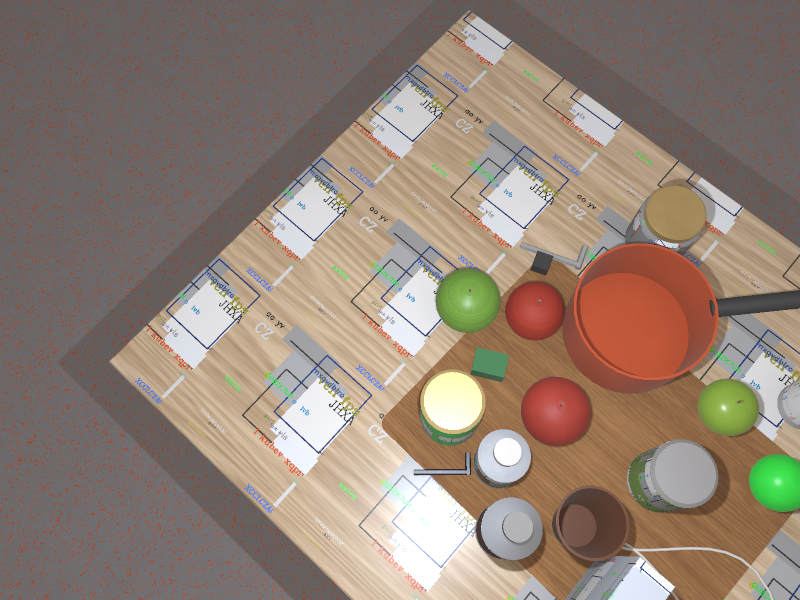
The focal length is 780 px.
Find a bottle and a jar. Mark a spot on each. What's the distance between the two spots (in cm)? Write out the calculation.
Bottle: pixel (509, 529), depth ≈ 78.8 cm
Jar: pixel (668, 219), depth ≈ 96.2 cm
Offset across the image ≈ 39.6 cm
Depth offset = 96.2 − 78.8 = 17.4 cm
Total distance = √(offset across the image² + depth offset²) = √(39.6² + 17.4²) = 43.3 cm
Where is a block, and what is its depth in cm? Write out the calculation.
Position in the image: (489, 364)
Edge pixels: (473, 361), (505, 368)
Span in the image = √((505 − 473)² + (368 − 361)²) = 33 px
Actual span ≈ 4.1 cm
Distance = focal length × actual span / span in the image = 780 × 4.1 / 33 = 96.9 cm
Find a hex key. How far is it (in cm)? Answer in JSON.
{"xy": [558, 257], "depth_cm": 104.8}
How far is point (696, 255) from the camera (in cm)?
105.2
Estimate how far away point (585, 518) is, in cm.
94.6
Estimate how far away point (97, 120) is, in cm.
186.1
